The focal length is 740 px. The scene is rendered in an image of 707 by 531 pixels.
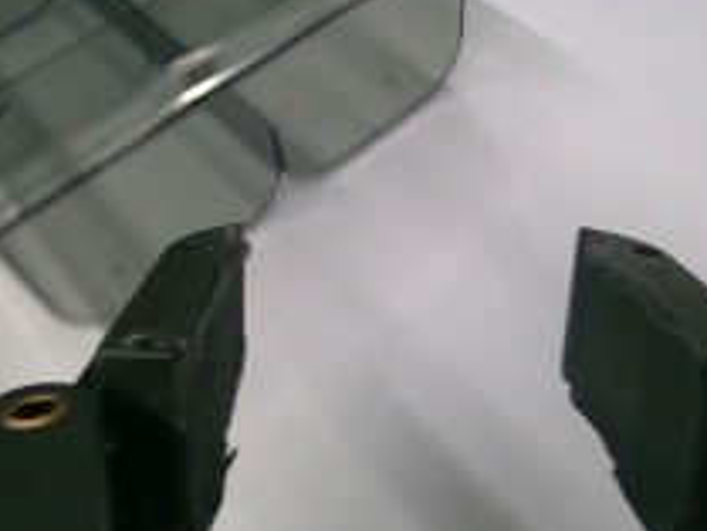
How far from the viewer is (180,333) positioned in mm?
73

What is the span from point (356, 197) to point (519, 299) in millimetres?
47

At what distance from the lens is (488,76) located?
0.20 metres

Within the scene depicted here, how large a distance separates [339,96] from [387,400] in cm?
7.3

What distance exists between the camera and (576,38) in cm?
20.8

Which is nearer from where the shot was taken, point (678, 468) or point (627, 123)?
point (678, 468)

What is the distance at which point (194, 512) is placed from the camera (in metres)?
0.07

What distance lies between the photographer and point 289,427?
0.15 meters

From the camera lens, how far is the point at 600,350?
3.63 inches

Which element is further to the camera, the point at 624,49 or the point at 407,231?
the point at 624,49

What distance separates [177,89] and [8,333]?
2.91 inches

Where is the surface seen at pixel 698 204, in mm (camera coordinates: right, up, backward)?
(81, 14, -174)

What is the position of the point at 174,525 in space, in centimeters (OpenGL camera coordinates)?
(-1.8, -2.6, -7.3)

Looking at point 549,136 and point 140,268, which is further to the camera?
point 549,136

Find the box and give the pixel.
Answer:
[109,8]

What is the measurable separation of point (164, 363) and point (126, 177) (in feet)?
0.28

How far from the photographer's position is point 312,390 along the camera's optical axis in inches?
6.19

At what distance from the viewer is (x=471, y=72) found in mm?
204
